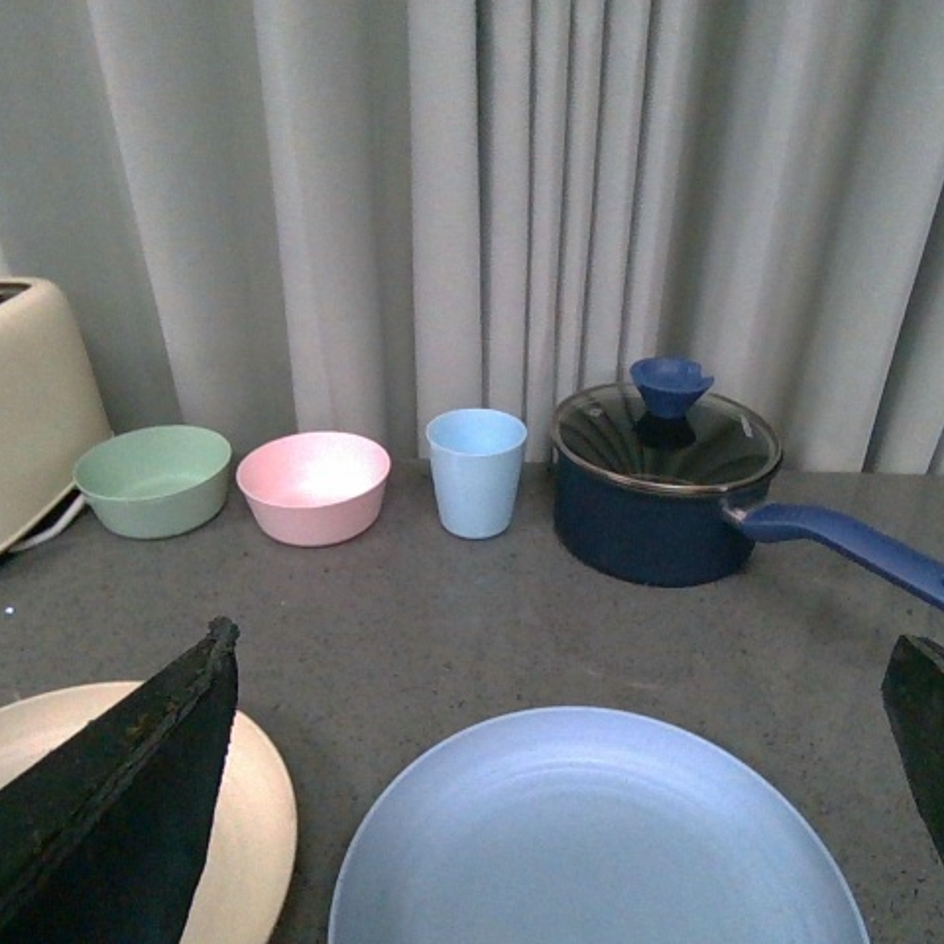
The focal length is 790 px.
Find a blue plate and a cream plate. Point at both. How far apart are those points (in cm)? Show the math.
Blue plate: at (600, 836), depth ~ 38.1 cm
Cream plate: at (254, 825), depth ~ 36.2 cm
Offset across the image ~ 16.4 cm
Depth offset = 38.1 - 36.2 = 1.9 cm
Total distance = sqrt(offset across the image**2 + depth offset**2) = sqrt(16.4**2 + 1.9**2) = 16.5 cm
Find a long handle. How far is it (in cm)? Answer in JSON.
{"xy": [884, 559], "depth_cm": 44.3}
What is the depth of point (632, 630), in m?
0.521
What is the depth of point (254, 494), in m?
0.603
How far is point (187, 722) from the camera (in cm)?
8.3
